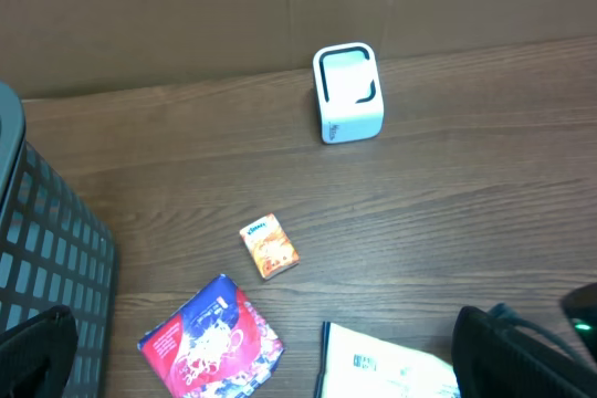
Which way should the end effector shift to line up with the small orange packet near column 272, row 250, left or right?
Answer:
right
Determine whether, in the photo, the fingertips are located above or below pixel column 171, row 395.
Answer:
above
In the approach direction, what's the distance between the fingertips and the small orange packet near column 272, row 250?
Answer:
32.2 centimeters
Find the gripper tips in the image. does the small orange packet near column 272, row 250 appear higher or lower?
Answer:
higher
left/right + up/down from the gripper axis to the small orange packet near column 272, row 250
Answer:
right: 1.9 centimeters and down: 19.4 centimeters
